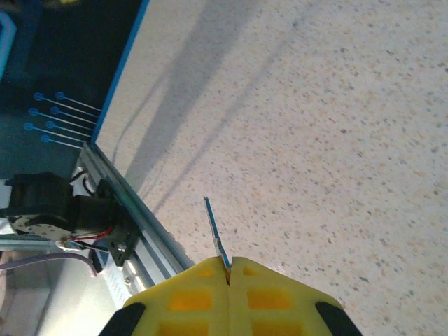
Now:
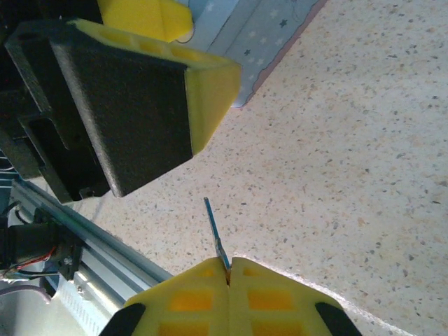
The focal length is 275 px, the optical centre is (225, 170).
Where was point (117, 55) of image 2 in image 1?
moved
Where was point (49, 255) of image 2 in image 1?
[105, 235]
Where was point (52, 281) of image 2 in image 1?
[101, 257]
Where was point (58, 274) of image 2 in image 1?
[108, 252]
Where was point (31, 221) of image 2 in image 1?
[94, 191]
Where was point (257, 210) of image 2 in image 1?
[383, 296]
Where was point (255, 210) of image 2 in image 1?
[381, 295]
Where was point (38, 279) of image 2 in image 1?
[88, 250]
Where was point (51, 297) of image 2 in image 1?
[97, 272]
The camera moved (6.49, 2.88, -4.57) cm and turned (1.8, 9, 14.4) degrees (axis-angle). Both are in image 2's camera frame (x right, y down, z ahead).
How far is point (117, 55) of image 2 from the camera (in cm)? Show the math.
Same point in image 1: it moved, so can't triangulate
Estimated depth ≈ 7.5 cm
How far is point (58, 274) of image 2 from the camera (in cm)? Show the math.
Same point in image 1: (108, 252)
Lens distortion: small
Without the rotation = (108, 252) rotated by (-1.8, -9, -14.4) degrees = (80, 303)
Disparity in y = 303 - 274 = 29 px
Pixels from centre = 303 - 170 = 133 px
Depth = (focal length × move down - pixels from centre × move ahead) / disparity = (275 × 2.88 - 133 × (-4.57)) / 29 = (792 - (-607.81)) / 29 = 1399.81 / 29 = 48.3 cm
